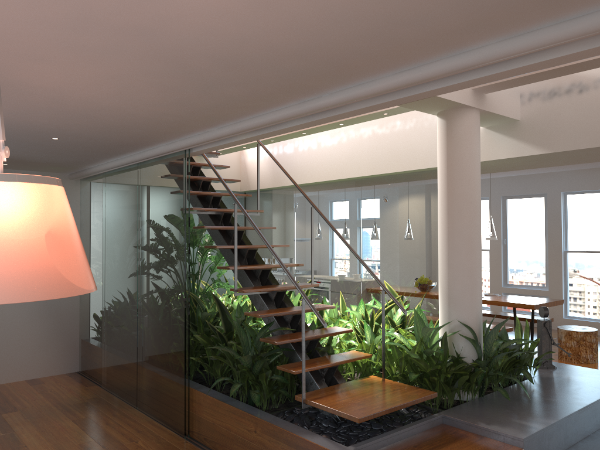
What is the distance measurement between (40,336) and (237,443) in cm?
339

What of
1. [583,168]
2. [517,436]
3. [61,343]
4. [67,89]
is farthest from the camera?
[583,168]

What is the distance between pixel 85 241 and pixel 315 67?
4.60 metres

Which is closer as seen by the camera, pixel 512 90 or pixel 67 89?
pixel 67 89

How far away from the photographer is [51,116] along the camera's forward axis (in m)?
3.25

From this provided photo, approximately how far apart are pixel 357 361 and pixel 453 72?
275 cm

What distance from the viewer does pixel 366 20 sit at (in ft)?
6.00

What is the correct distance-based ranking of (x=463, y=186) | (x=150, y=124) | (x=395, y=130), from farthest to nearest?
(x=395, y=130) → (x=463, y=186) → (x=150, y=124)

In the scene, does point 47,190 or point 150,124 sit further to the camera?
point 150,124

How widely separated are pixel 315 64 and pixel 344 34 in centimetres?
34

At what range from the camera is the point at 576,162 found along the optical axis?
4.77 metres

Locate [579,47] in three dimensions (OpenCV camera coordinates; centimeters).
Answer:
(104, -66, 193)

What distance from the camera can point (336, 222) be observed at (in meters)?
6.35

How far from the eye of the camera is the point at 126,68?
2.35m

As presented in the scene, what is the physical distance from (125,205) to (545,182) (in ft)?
23.5

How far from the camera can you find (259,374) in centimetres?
382

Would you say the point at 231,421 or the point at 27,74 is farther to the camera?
the point at 231,421

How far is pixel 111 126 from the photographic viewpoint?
3.57 meters

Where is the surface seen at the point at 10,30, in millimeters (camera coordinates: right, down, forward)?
(-1064, -714, 1911)

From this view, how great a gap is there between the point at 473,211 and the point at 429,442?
1728mm

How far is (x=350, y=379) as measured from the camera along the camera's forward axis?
179 inches

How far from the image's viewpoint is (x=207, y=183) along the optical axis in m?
5.21

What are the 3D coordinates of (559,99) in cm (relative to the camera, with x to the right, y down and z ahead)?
(210, -102, 420)
